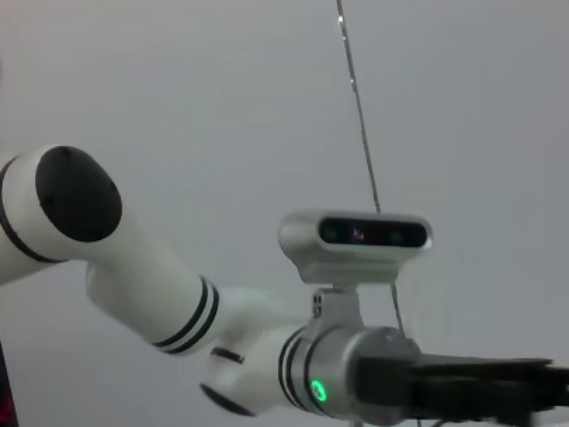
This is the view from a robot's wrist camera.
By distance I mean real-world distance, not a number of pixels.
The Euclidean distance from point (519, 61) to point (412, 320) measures 0.294 m.
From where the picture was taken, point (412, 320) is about 0.904 m away.
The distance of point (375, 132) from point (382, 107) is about 0.027 m.
